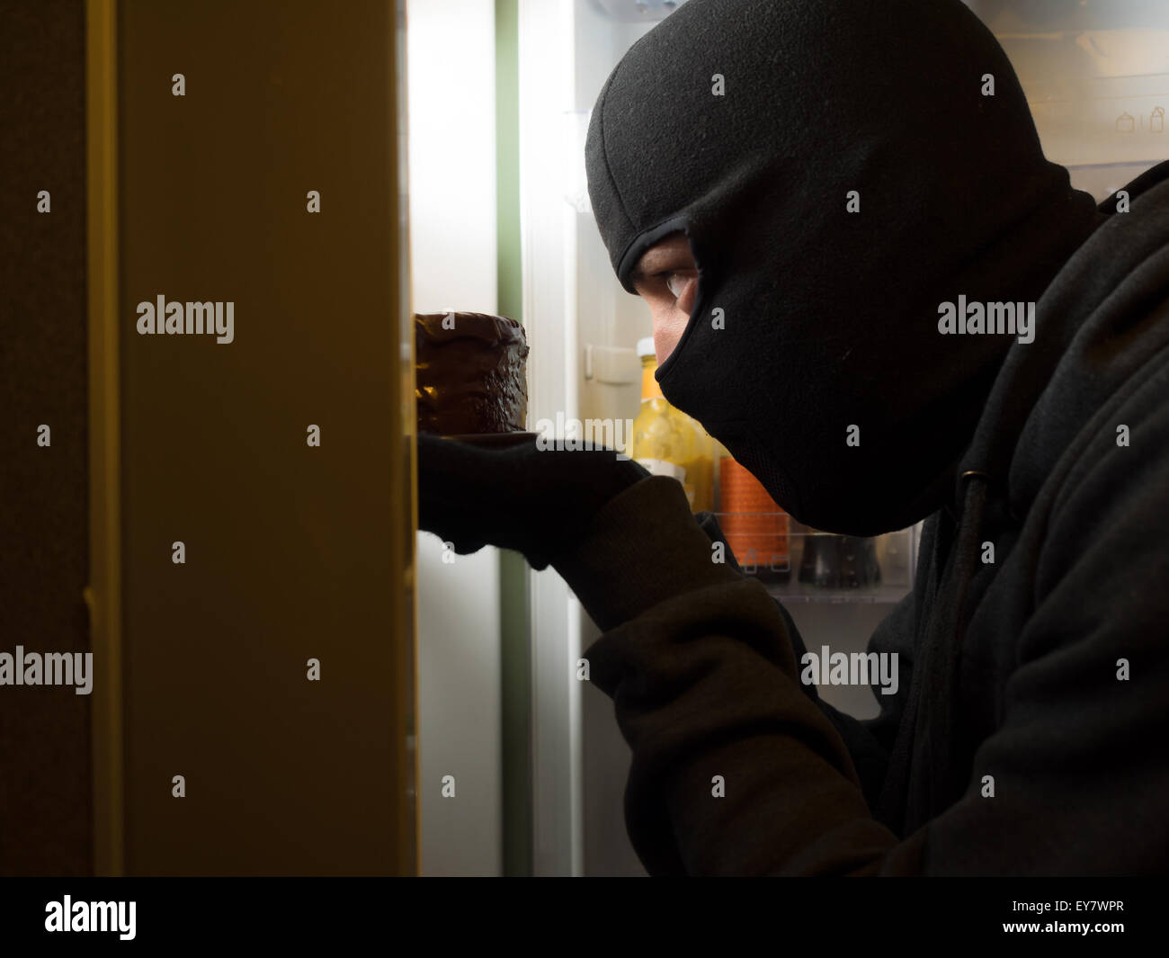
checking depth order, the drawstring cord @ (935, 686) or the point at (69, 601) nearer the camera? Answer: The point at (69, 601)
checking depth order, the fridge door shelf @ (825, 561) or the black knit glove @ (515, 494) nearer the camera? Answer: The black knit glove
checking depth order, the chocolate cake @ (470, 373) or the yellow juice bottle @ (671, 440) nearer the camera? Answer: The chocolate cake
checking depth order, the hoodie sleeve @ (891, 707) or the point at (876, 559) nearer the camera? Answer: The hoodie sleeve @ (891, 707)
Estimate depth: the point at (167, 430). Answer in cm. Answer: 43.2cm
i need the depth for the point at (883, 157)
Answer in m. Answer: 0.511m
